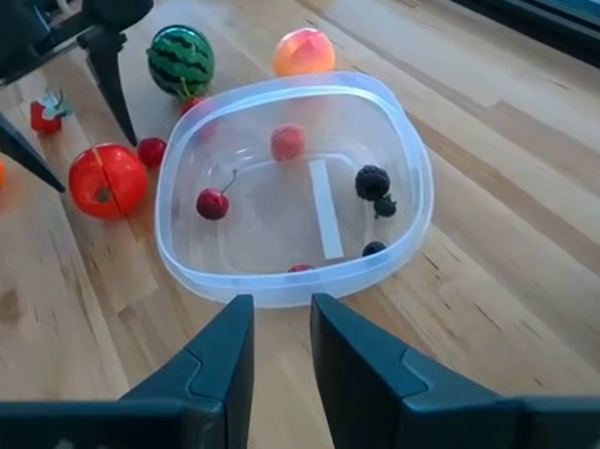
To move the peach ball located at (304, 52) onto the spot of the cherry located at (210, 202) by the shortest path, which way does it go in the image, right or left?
Left.

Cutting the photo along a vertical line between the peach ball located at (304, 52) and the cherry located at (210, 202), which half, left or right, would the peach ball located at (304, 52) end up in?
Right.

